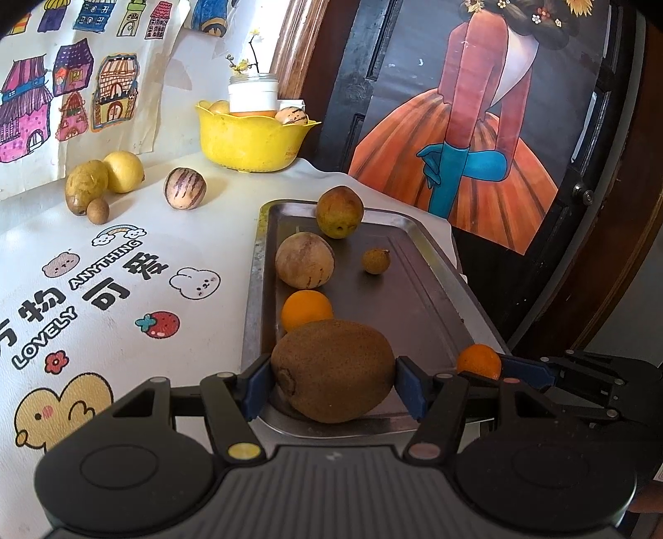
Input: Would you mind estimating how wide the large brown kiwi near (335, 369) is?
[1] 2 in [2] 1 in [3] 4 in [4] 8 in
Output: 1
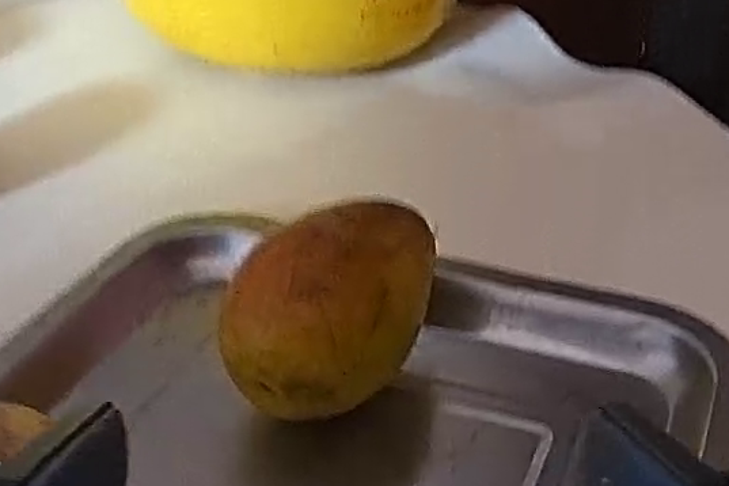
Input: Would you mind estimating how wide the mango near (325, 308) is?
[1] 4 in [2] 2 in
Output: 2
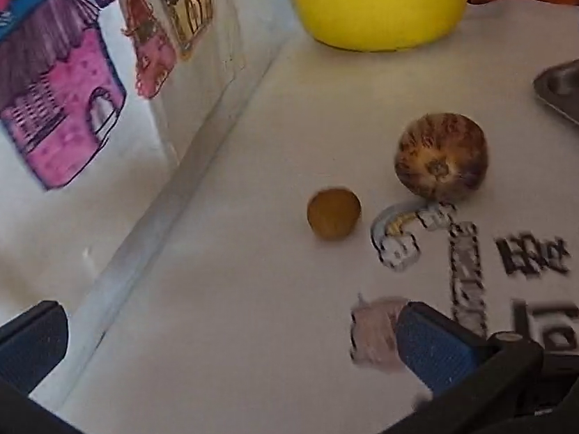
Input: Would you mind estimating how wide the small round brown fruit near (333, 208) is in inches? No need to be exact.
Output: 1 in
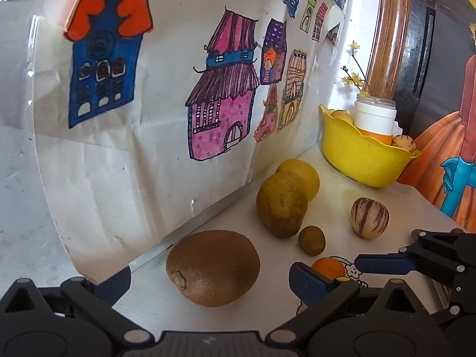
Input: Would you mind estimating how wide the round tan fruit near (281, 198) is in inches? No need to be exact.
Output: 2 in
